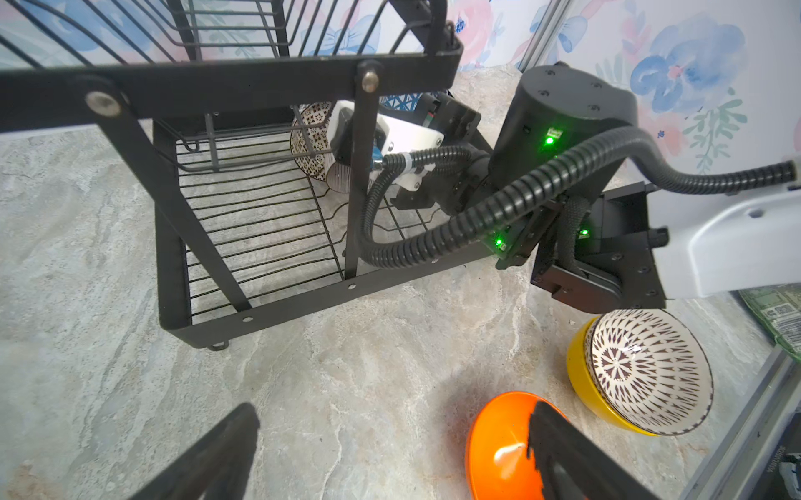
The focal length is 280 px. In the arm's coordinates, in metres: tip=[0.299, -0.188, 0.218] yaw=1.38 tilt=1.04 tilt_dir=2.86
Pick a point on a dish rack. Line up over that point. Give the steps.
Dish rack: at (218, 68)
Going straight down, the gripper lands at: (356, 438)
Gap right in the picture ≈ -0.071 m
Gap up in the picture ≈ 0.101 m
Picture right, in the arm's axes = (cos(yaw), sin(yaw)) = (cos(1.38), sin(1.38)) = (0.190, 0.982)
Picture up, in the arm's axes = (-sin(yaw), cos(yaw)) = (-0.982, 0.190)
Move = gap right × picture right + gap up × picture up = -0.071 × (0.190, 0.982) + 0.101 × (-0.982, 0.190) = (-0.113, -0.051) m
New position = tip + move = (0.299, -0.188) + (-0.113, -0.051) = (0.186, -0.239) m
Distance to move = √((-0.113)² + (-0.051)²) = 0.124 m
Lined up to begin with (within 0.02 m)? 0.124 ≥ 0.02, so no
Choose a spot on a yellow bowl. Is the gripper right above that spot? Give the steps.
Yellow bowl: at (582, 382)
Going straight down, the gripper lands at: (356, 438)
Gap right in the picture ≈ 0.228 m
Gap up in the picture ≈ 0.044 m
Picture right, in the arm's axes = (cos(yaw), sin(yaw)) = (cos(1.38), sin(1.38)) = (0.190, 0.982)
Picture up, in the arm's axes = (-sin(yaw), cos(yaw)) = (-0.982, 0.190)
Move = gap right × picture right + gap up × picture up = 0.228 × (0.190, 0.982) + 0.044 × (-0.982, 0.190) = (0.000, 0.232) m
New position = tip + move = (0.299, -0.188) + (0.000, 0.232) = (0.299, 0.044) m
Distance to move = √(0.000² + 0.232²) = 0.232 m
Lined up (within 0.02 m)? 0.232 ≥ 0.02, so no
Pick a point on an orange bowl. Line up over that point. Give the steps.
Orange bowl: at (505, 476)
Going straight down, the gripper lands at: (356, 438)
Gap right in the picture ≈ 0.141 m
Gap up in the picture ≈ -0.030 m
Picture right, in the arm's axes = (cos(yaw), sin(yaw)) = (cos(1.38), sin(1.38)) = (0.190, 0.982)
Picture up, in the arm's axes = (-sin(yaw), cos(yaw)) = (-0.982, 0.190)
Move = gap right × picture right + gap up × picture up = 0.141 × (0.190, 0.982) + (-0.030) × (-0.982, 0.190) = (0.056, 0.133) m
New position = tip + move = (0.299, -0.188) + (0.056, 0.133) = (0.355, -0.055) m
Distance to move = √(0.056² + 0.133²) = 0.144 m
Lined up to begin with (within 0.02 m)? 0.144 ≥ 0.02, so no
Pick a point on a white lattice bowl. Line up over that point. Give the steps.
White lattice bowl: at (643, 353)
Going straight down, the gripper lands at: (356, 438)
Gap right in the picture ≈ 0.314 m
Gap up in the picture ≈ 0.074 m
Picture right, in the arm's axes = (cos(yaw), sin(yaw)) = (cos(1.38), sin(1.38)) = (0.190, 0.982)
Picture up, in the arm's axes = (-sin(yaw), cos(yaw)) = (-0.982, 0.190)
Move = gap right × picture right + gap up × picture up = 0.314 × (0.190, 0.982) + 0.074 × (-0.982, 0.190) = (-0.013, 0.322) m
New position = tip + move = (0.299, -0.188) + (-0.013, 0.322) = (0.286, 0.134) m
Distance to move = √((-0.013)² + 0.322²) = 0.322 m
Lined up to begin with (within 0.02 m)? 0.322 ≥ 0.02, so no
